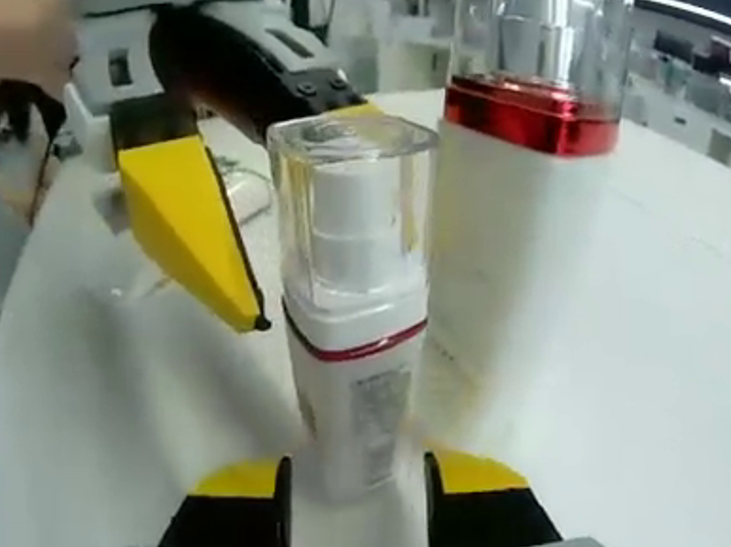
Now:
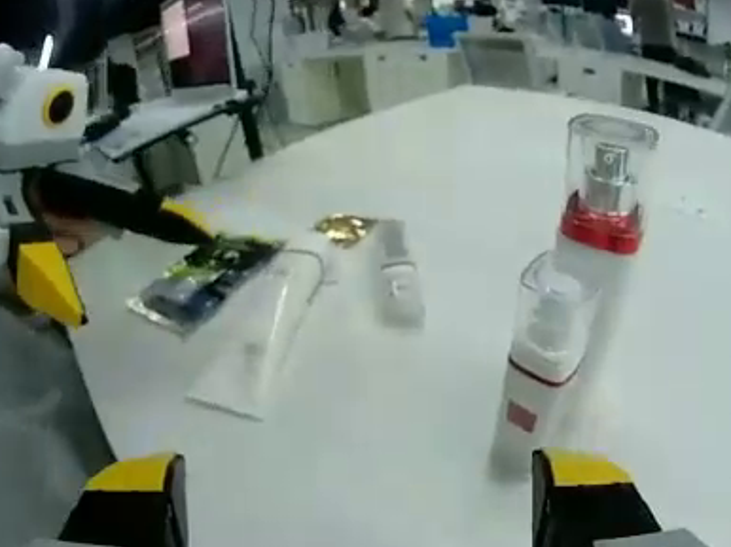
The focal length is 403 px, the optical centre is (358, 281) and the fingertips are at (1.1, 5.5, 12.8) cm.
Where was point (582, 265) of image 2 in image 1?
[474, 169]
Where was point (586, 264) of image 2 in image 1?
[481, 166]
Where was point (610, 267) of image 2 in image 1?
[523, 173]
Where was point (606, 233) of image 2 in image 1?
[518, 108]
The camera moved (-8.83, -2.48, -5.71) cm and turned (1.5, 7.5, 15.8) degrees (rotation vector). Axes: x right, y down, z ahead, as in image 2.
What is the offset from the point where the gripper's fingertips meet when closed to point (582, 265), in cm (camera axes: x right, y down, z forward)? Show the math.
Same point in image 1: (474, 169)
Lens distortion: too large to triangulate
Depth ≈ 15.4 cm
Right of the camera ≈ 9.6 cm
Down from the camera ≈ -0.7 cm
From the fingertips = (right, down, depth) - fingertips = (9.6, -0.7, 15.4) - (1.1, 5.5, 12.8) = (8.5, -6.2, 2.6) cm
Would the fingertips close on that exact spot? no
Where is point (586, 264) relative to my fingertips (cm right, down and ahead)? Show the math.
Same point in image 1: (481, 166)
Lens distortion: too large to triangulate
Depth ≈ 15.2 cm
Right of the camera ≈ 9.7 cm
Down from the camera ≈ -0.8 cm
From the fingertips = (right, down, depth) - fingertips = (9.7, -0.8, 15.2) - (1.1, 5.5, 12.8) = (8.6, -6.3, 2.4) cm
Would the fingertips close on that exact spot? no
